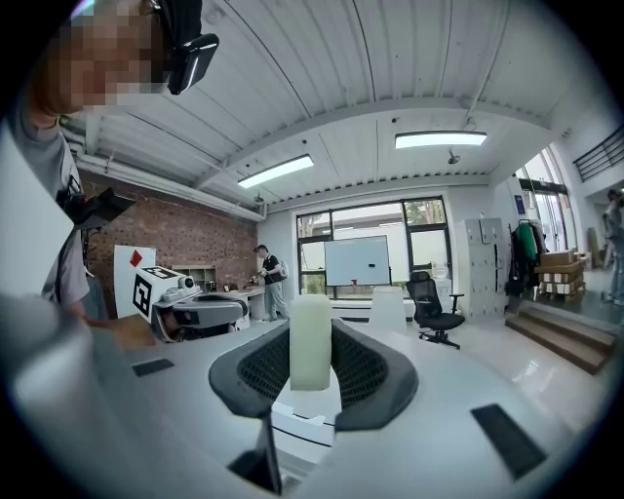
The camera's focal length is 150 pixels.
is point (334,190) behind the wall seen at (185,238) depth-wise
Yes.
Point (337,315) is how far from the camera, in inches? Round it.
About 109 in.
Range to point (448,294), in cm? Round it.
About 192 cm.
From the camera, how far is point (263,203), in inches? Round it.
About 141 in.
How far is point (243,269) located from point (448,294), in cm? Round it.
About 424 cm.
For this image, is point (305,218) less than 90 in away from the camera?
No.
